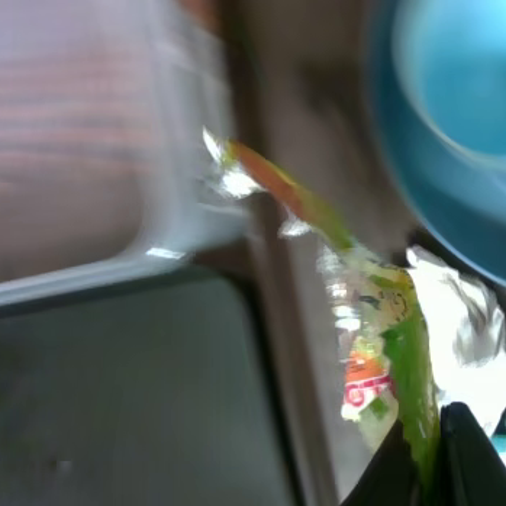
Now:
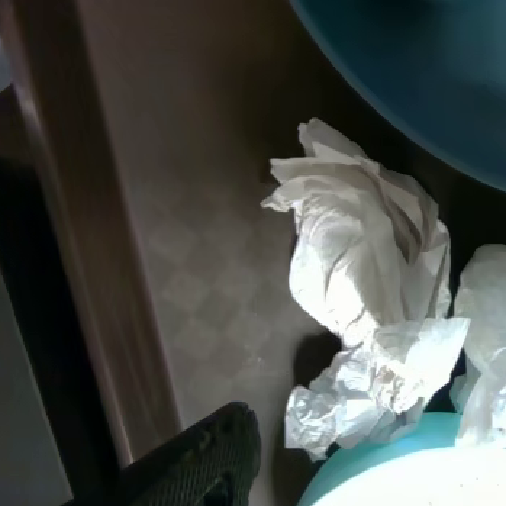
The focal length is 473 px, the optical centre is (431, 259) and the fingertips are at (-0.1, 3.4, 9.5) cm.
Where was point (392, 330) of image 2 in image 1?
[470, 377]
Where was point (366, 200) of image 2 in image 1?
[450, 295]
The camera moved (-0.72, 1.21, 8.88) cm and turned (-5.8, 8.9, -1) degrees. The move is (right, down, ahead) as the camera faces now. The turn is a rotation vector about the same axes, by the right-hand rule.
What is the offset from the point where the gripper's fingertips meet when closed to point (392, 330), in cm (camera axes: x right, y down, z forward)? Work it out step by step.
Match in image 1: (470, 377)
Lens distortion: small
Corrected for the turn = (470, 377) rotated by (5.8, -8.9, 1) degrees = (395, 327)
Shift in x = 395 - 392 = 3 px, too small to triangulate
Estimated depth: about 13.7 cm
Right of the camera = (x - centre x) * depth / focal length = (392 - 431) * 13.7 / 473 = -1.1 cm
Down from the camera = (y - centre y) * depth / focal length = (330 - 259) * 13.7 / 473 = 2.1 cm
Offset = (right, down, depth) - fingertips = (-1.1, 2.1, 13.7) - (-0.1, 3.4, 9.5) = (-1.0, -1.3, 4.2) cm
Would closing now pinch that exact spot? no
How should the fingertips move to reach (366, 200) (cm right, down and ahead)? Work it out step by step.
Match in image 1: (450, 295)
Lens distortion: small
Corrected for the turn = (450, 295) rotated by (5.8, -8.9, 1) degrees = (376, 247)
Shift in y = 247 - 200 = 47 px
Pixels from centre = 247 - 259 = -12 px
Depth = (focal length * move down - pixels from centre * move ahead) / shift = (473 * 1.21 - (-12) * 8.88) / 47 = (572.33 - (-106.56)) / 47 = 678.89 / 47 = 14.4 cm
Right of the camera = (x - centre x) * depth / focal length = (366 - 431) * 14.4 / 473 = -2.0 cm
Down from the camera = (y - centre y) * depth / focal length = (200 - 259) * 14.4 / 473 = -1.8 cm
Offset = (right, down, depth) - fingertips = (-2.0, -1.8, 14.4) - (-0.1, 3.4, 9.5) = (-1.9, -5.2, 4.9) cm
Would closing now pinch that exact spot? no
